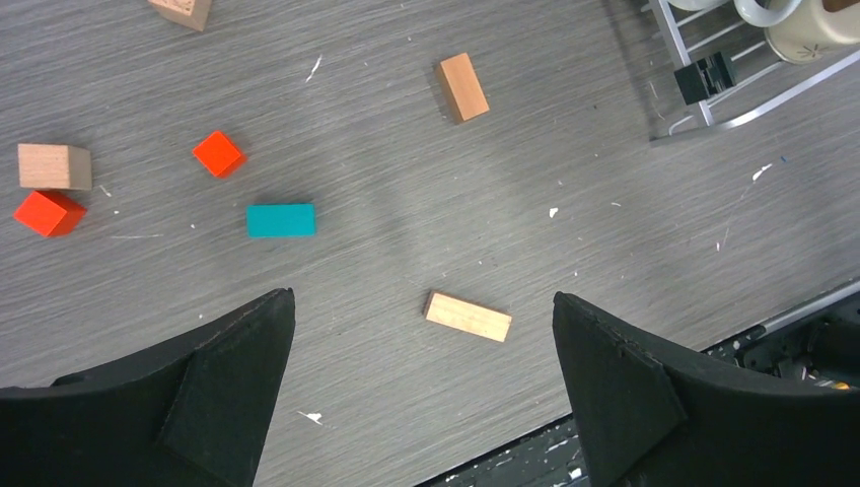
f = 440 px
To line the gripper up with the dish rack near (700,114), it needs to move 22.1 cm right.
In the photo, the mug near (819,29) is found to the right of the gripper.
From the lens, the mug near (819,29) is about 34.4 cm away.
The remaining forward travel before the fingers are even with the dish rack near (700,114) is 22.4 cm.
